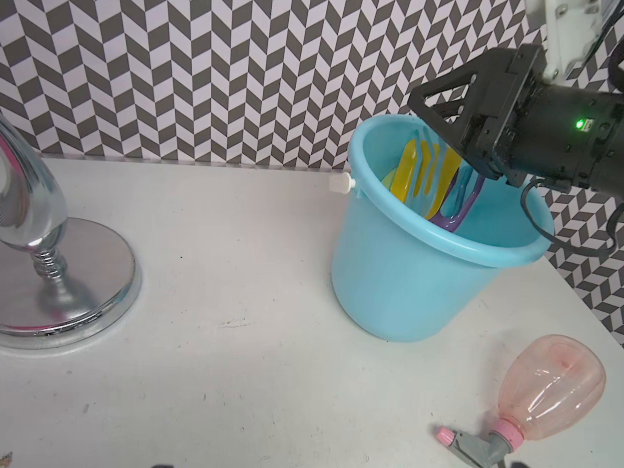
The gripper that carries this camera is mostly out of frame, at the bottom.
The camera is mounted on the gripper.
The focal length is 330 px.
To line the gripper up with the chrome stand at (47, 293), it needs to move 255 mm left.
Centering the tool tip on the translucent pink spray bottle at (550, 391) calls for a sideways translation of 255 mm right.
The camera sees the yellow scoop at (406, 171) at a depth of 407 mm.
With respect to the gripper tips, the lateral displacement of the yellow scoop at (406, 171) is 110 mm right.
The chrome stand at (47, 293) lies ahead of the gripper tips, along the gripper axis, by 214 mm.
The approach depth from the fingertips to the translucent pink spray bottle at (550, 391) is about 211 mm.
In the end effector frame, the vertical misalignment between the approach axis and the yellow scoop at (406, 171) is 11 mm up.
